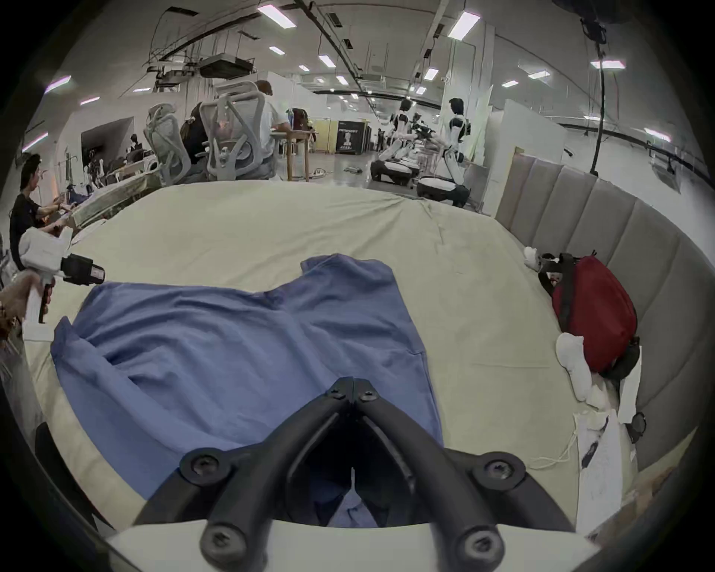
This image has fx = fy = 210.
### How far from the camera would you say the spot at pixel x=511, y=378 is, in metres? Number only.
0.223

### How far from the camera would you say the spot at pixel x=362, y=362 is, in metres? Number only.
0.219

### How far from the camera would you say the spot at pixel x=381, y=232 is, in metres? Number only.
0.506

